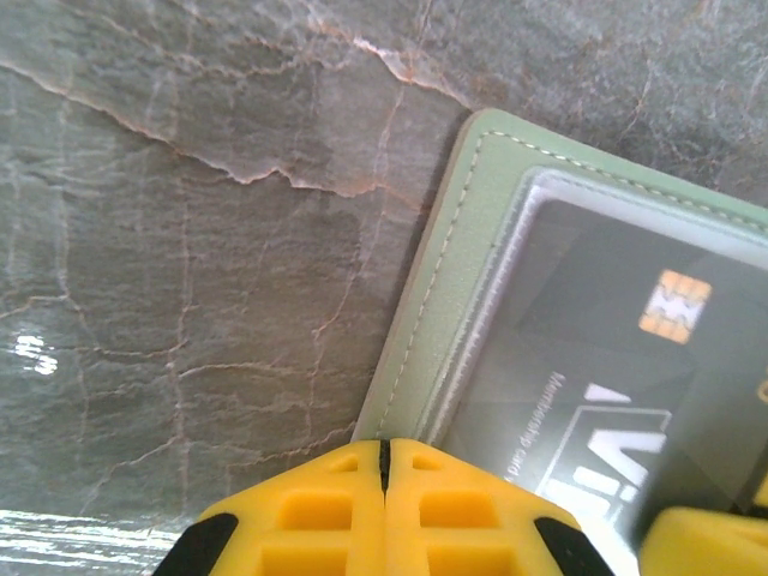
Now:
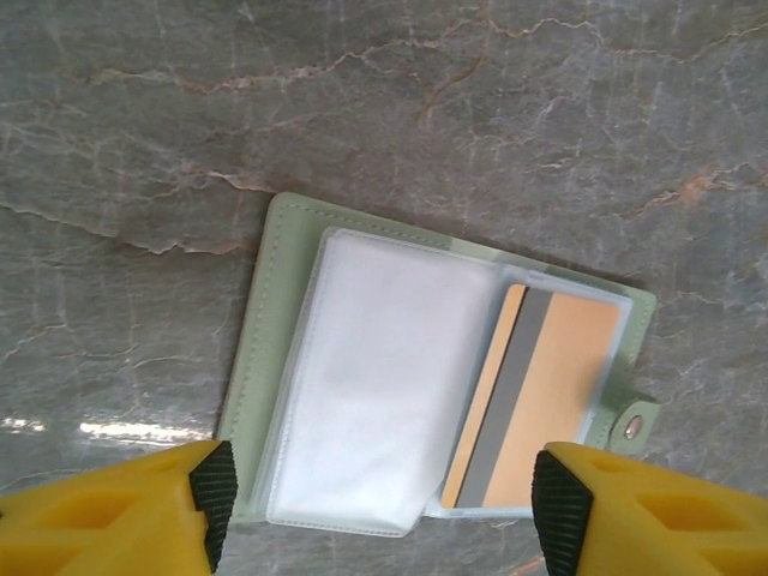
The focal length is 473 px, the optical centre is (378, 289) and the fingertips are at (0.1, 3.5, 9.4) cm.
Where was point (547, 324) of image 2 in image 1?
out of view
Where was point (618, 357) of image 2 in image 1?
out of view
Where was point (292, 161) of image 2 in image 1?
[495, 42]
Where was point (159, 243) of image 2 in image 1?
[247, 163]
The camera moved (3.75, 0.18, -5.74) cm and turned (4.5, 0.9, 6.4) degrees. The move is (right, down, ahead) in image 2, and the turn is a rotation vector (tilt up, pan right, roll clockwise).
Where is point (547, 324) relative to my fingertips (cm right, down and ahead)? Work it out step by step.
Match in image 1: out of view, so can't triangulate
Estimated depth ≈ 16.9 cm
Right of the camera = (x - centre x) · depth / focal length = (547 - 378) · 16.9 / 473 = 6.0 cm
Down from the camera = (y - centre y) · depth / focal length = (324 - 289) · 16.9 / 473 = 1.3 cm
Offset = (right, down, depth) - fingertips = (6.0, 1.3, 16.9) - (0.1, 3.5, 9.4) = (5.9, -2.2, 7.5) cm
Between the fingers? no
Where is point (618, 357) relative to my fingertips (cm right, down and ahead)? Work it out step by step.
Match in image 1: out of view, so can't triangulate
Estimated depth ≈ 19.0 cm
Right of the camera = (x - centre x) · depth / focal length = (618 - 378) · 19.0 / 473 = 9.6 cm
Down from the camera = (y - centre y) · depth / focal length = (357 - 289) · 19.0 / 473 = 2.7 cm
Offset = (right, down, depth) - fingertips = (9.6, 2.7, 19.0) - (0.1, 3.5, 9.4) = (9.5, -0.8, 9.6) cm
Between the fingers? no
